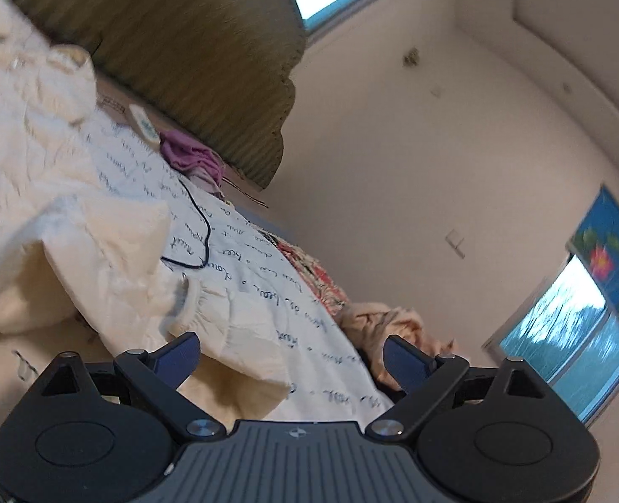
1. The surface at x=51, y=150 is it farther from camera than the surface at x=326, y=175? Return a boolean.
false
2. Who's farther from the camera here, the surface at x=342, y=175 or the surface at x=516, y=298?
the surface at x=342, y=175
3. From this vantage point, how far off is the surface at x=373, y=263 in m?
1.85 m
4. How far is the surface at x=278, y=279 from me, looking through this camera in m?
0.42 m
5. What's the depth of the surface at x=207, y=442 in this frame in m?
0.05 m
